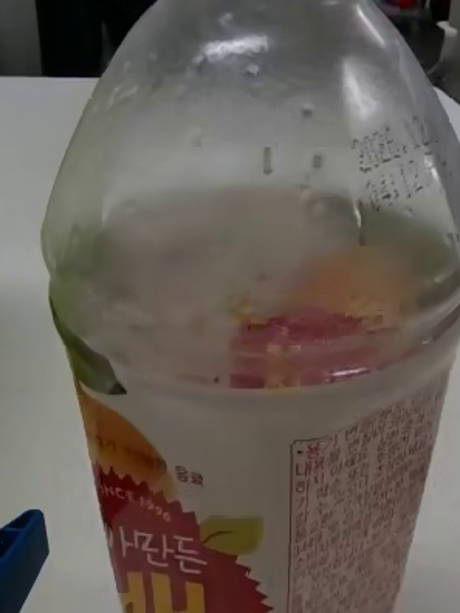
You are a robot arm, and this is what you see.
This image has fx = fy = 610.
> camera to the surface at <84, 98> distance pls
0.771 metres
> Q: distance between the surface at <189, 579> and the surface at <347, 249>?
0.064 metres
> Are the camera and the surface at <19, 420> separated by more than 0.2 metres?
yes
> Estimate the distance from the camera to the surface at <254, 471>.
0.086 metres
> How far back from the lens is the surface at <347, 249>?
0.077 metres
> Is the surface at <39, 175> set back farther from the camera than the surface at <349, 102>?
yes
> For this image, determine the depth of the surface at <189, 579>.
0.103 metres
